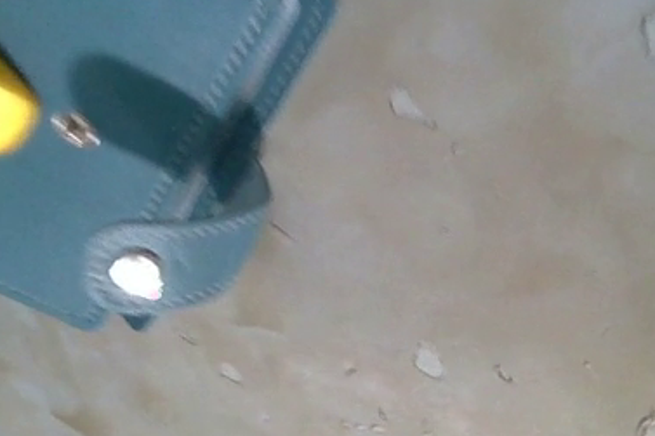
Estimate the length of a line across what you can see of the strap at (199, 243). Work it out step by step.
Real span ≈ 4.2 cm
Opposite edges: (90, 295), (266, 212)
Apparent span = √((266 − 90)² + (295 − 212)²) = 195 px
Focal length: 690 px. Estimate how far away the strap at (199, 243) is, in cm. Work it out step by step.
Distance from the camera = focal length × real span ÷ apparent span = 690 × 4.2 ÷ 195 = 14.9 cm
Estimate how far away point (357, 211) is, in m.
0.153
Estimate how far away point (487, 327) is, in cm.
14.0
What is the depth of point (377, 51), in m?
0.148
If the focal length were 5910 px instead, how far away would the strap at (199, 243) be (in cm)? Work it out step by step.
Distance from the camera = focal length × real span ÷ apparent span = 5910 × 4.2 ÷ 195 = 127.3 cm
